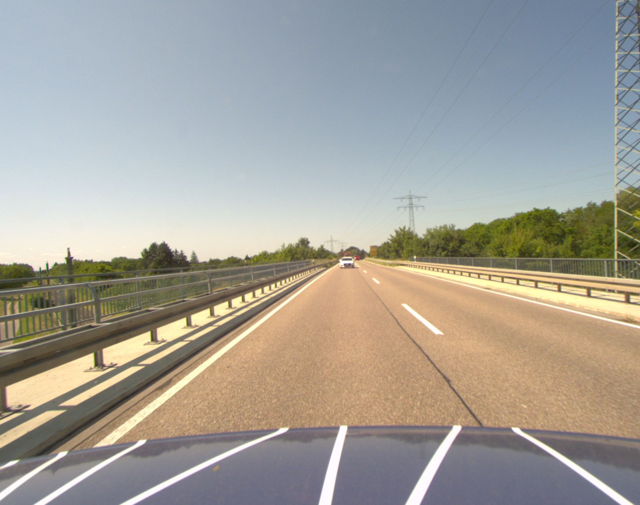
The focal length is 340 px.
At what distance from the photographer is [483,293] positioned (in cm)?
1213

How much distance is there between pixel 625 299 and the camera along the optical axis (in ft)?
25.2

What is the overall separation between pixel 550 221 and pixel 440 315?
71570 mm

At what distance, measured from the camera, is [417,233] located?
7362cm

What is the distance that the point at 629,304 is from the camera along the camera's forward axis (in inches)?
303

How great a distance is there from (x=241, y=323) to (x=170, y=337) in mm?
1778

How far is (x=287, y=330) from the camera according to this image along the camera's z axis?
25.4 ft

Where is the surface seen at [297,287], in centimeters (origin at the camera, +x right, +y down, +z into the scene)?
(-113, 183, 1742)

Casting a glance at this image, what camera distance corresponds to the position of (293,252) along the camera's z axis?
59910 millimetres

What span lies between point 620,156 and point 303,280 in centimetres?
2645

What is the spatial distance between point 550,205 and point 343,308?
79.2 m

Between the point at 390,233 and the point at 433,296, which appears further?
the point at 390,233

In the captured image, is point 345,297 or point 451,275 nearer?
point 345,297

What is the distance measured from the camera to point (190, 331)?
7.66 meters

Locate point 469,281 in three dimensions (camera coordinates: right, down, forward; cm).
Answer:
(733, 143, 1592)

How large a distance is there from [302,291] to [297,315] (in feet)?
21.4

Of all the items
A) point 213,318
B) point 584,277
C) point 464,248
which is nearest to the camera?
point 213,318

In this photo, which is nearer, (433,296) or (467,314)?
(467,314)

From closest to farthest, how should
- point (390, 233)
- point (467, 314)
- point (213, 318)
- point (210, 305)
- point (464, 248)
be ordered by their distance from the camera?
1. point (210, 305)
2. point (467, 314)
3. point (213, 318)
4. point (464, 248)
5. point (390, 233)

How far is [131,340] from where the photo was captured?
505 cm

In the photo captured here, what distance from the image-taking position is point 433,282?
1697cm

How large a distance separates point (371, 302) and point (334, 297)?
268cm

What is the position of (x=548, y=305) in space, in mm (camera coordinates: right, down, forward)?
(6499, 1515, 9034)
